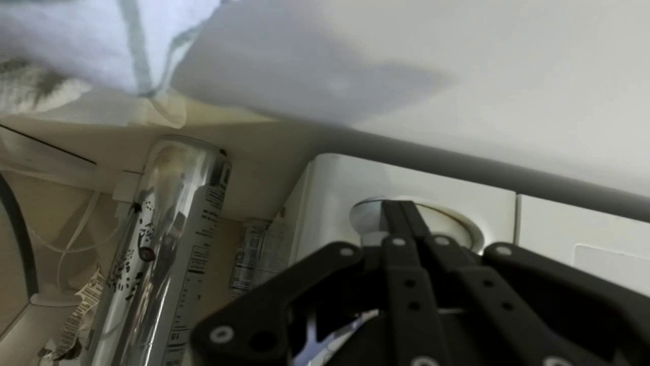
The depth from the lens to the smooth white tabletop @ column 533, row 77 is 12.1 cm.
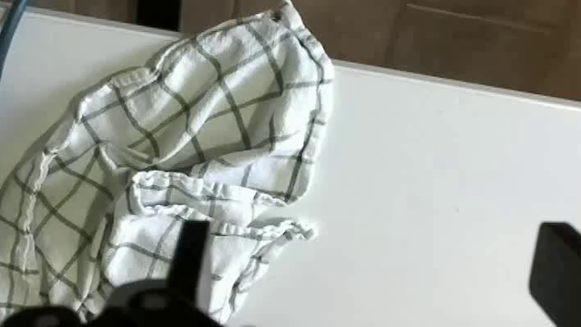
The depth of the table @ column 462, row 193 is 48.7 cm.
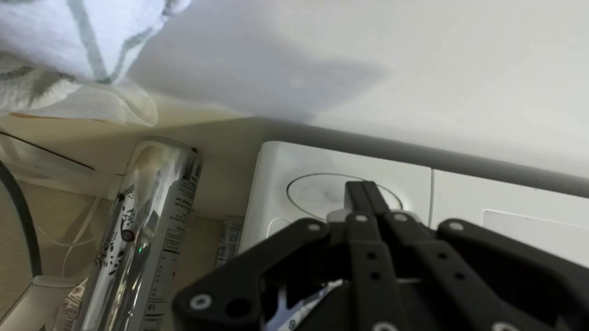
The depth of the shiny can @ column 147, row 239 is 22.9 cm.
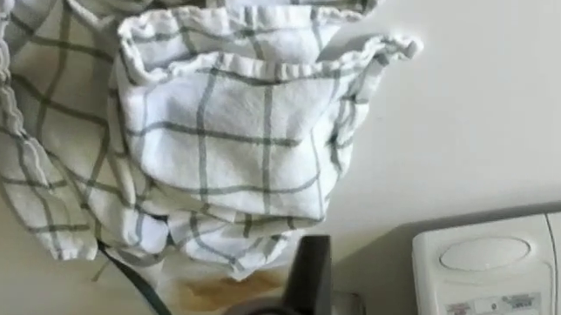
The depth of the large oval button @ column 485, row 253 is 44.3 cm.
